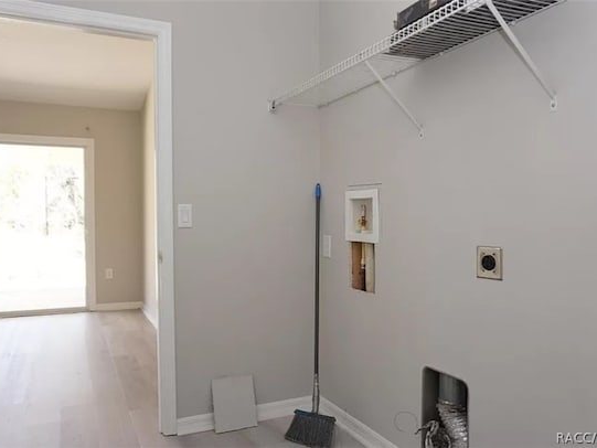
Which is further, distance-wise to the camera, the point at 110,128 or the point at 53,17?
the point at 110,128

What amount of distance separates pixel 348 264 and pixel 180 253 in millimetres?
831

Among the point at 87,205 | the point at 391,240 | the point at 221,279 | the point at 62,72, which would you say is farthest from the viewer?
the point at 87,205

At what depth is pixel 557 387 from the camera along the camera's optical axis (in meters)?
1.45

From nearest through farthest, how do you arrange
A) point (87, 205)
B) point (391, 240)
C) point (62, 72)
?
point (391, 240) < point (62, 72) < point (87, 205)

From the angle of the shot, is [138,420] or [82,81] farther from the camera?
[82,81]

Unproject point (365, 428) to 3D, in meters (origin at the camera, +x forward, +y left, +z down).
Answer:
(2.33, -0.32, 0.97)

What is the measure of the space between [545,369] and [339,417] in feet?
4.28

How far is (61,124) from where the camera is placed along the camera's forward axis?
5.47 m

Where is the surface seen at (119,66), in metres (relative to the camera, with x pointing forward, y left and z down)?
(4.32, 1.60, -1.40)

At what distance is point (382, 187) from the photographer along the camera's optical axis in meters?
2.18

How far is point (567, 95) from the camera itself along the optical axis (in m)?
1.39

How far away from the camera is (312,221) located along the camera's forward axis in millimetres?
2693

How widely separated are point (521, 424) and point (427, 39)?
4.21 ft

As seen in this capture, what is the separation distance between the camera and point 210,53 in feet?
8.06

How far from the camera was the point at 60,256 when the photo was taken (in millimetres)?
7310

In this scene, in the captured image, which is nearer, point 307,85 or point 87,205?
point 307,85

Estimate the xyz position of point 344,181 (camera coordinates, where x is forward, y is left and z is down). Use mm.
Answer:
(2463, -232, -213)

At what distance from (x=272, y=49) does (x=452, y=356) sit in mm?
1765

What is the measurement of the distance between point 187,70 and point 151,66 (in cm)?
222

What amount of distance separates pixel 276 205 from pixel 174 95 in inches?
29.9

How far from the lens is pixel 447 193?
5.99ft

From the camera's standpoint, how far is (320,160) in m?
2.70
